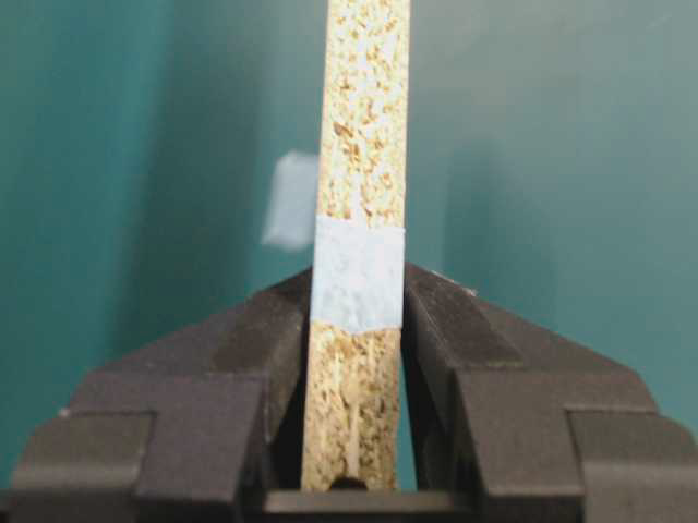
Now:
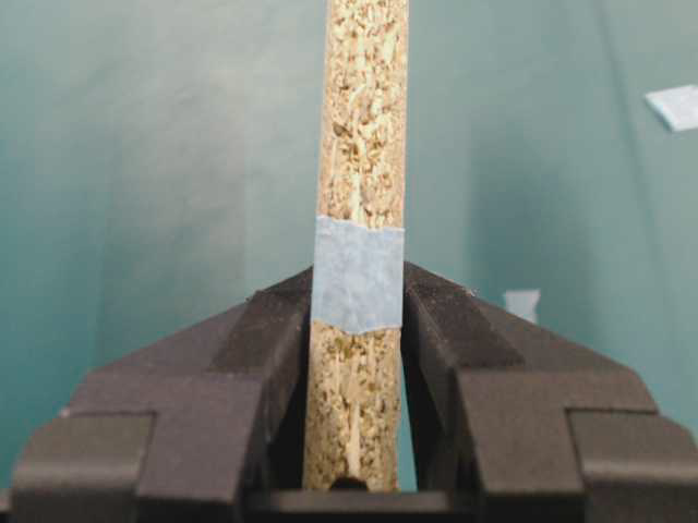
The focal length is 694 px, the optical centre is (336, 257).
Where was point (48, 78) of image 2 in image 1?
out of view
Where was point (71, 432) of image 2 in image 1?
on the gripper
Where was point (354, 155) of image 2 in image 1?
moved
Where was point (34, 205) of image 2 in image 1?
out of view
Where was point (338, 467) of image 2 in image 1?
moved
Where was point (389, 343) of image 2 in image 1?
moved
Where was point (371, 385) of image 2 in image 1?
moved
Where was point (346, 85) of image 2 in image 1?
moved
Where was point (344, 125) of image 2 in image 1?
moved
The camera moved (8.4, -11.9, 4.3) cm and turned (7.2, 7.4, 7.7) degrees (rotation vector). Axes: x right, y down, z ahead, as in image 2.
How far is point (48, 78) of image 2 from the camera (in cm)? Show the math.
In image 1: out of view, so can't triangulate
Depth: about 29.9 cm
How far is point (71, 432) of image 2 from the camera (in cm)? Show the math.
In image 1: it moves with the camera, so can't triangulate
Depth: about 7.1 cm
